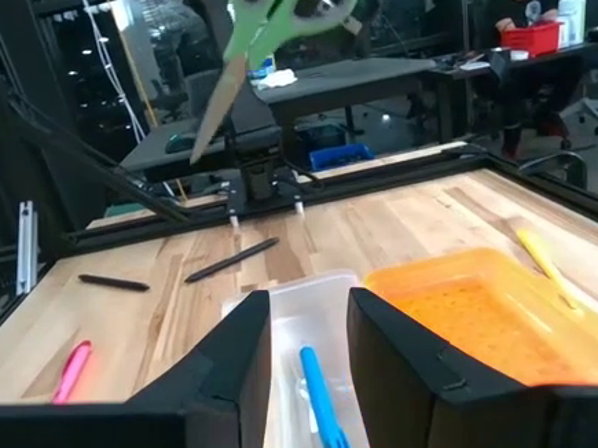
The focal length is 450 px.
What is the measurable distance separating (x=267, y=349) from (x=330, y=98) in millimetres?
989

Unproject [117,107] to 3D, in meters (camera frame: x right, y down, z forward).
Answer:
(-1.457, -0.933, 3.459)

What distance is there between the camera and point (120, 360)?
42.9 cm

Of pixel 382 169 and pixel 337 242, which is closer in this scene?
pixel 337 242

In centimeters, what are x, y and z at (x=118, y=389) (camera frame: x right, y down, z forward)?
(-16.3, 15.0, 38.7)

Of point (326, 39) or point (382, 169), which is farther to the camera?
point (382, 169)

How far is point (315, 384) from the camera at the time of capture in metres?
0.33

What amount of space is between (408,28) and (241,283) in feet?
11.19

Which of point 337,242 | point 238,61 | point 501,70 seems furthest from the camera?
point 501,70

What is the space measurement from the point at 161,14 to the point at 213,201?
10.286ft

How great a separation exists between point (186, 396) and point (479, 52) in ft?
9.24

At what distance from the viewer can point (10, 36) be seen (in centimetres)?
250.7

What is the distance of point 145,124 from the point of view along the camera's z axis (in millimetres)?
3532

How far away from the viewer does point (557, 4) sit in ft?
7.98

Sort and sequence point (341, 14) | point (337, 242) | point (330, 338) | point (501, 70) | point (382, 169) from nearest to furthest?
1. point (341, 14)
2. point (330, 338)
3. point (337, 242)
4. point (382, 169)
5. point (501, 70)

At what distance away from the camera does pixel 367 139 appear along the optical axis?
341.0 cm

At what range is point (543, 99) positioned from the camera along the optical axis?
8.931ft

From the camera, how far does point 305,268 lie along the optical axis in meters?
0.54

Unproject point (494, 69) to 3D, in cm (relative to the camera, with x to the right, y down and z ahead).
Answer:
(93.6, -74.6, 221.5)

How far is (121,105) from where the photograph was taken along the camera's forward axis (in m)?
3.46

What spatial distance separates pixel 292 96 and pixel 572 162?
592 mm

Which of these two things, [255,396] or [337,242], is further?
[337,242]

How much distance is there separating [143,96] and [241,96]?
316.9 cm
